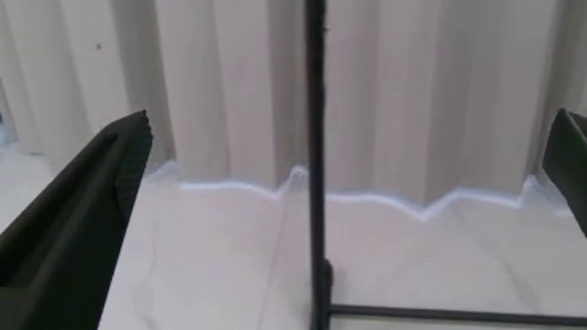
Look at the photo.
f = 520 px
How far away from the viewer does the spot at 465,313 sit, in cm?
About 101.6 centimeters.

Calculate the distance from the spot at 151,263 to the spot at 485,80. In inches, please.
About 34.9 inches.

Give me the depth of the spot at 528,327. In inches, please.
About 39.1 inches.

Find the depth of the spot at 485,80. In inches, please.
About 48.5 inches.

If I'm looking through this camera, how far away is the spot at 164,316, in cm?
About 103.4 centimeters.

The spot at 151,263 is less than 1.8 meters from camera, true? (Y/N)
Y.

